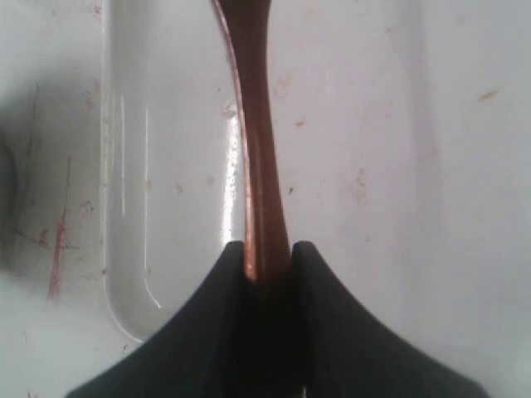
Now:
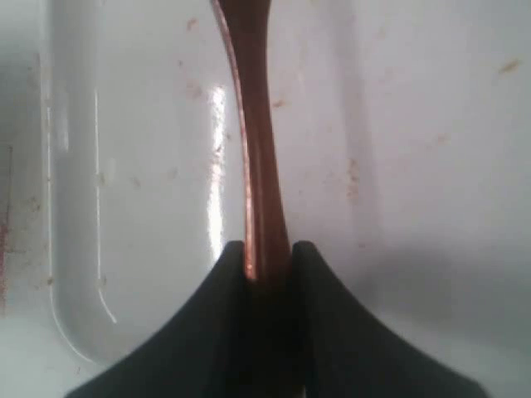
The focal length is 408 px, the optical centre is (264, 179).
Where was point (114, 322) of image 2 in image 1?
[159, 307]
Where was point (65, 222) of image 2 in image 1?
[117, 221]
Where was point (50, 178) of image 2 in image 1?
[105, 184]
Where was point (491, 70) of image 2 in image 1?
[474, 97]
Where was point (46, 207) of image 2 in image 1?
[101, 209]
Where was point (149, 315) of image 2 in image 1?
hidden
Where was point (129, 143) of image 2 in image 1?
[174, 155]
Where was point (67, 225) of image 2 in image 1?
[119, 224]
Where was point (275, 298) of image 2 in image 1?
moved
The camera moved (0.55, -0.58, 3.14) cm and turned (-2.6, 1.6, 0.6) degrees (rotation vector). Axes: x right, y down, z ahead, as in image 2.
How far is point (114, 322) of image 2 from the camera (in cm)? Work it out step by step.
Same point in image 1: (159, 307)
Lens distortion: small
With the camera's turn undone = (159, 307) rotated by (2.6, -1.6, -0.6) degrees = (149, 289)
Shift in x = 149 - 114 = 35 px
Pixels from centre = 149 - 264 = -115 px
Depth = (focal length * move right - pixels from centre * move ahead) / shift = (408 * 0.55 - (-115) * 3.14) / 35 = (224.4 - (-361.1)) / 35 = 585.5 / 35 = 16.7 cm
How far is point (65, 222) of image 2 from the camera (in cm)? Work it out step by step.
Same point in image 1: (117, 221)
Lens distortion: small
With the camera's turn undone = (117, 221) rotated by (2.6, -1.6, -0.6) degrees = (105, 204)
Shift in x = 105 - 65 = 40 px
Pixels from centre = 105 - 264 = -159 px
Depth = (focal length * move right - pixels from centre * move ahead) / shift = (408 * 0.55 - (-159) * 3.14) / 40 = (224.4 - (-499.26)) / 40 = 723.66 / 40 = 18.1 cm
